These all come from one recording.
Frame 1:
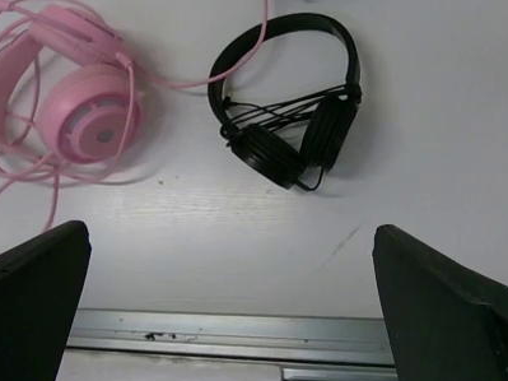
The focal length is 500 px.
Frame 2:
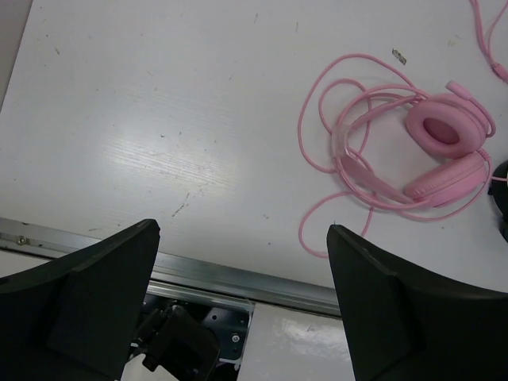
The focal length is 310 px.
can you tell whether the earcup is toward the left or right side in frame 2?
Right.

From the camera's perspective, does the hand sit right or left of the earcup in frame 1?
Right.

